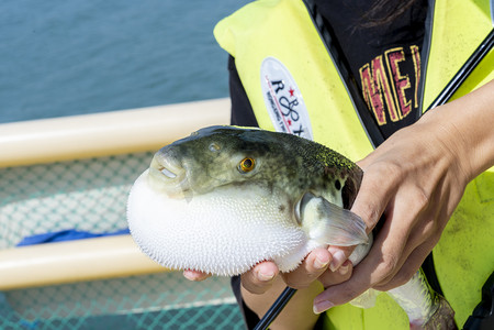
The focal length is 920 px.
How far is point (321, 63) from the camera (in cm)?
77.3
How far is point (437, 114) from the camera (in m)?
0.58
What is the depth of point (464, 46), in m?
0.68
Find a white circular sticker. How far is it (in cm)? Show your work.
Position in the image: (284, 99)
Endpoints: (266, 57), (302, 136)
Size in the image = sqrt((302 - 266)**2 + (136 - 57)**2) = 87 px
Physical size ~ 7.5 cm
Distance from the camera = focal length * physical size / size in the image = 920 * 7.5 / 87 = 79.3 cm
